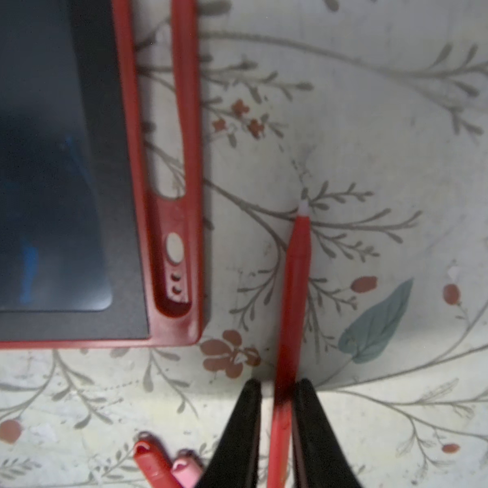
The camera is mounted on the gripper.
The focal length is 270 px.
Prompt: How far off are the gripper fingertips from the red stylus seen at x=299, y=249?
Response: roughly 51 millimeters

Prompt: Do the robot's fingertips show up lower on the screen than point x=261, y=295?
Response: yes

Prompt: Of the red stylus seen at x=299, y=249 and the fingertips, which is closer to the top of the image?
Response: the red stylus seen at x=299, y=249

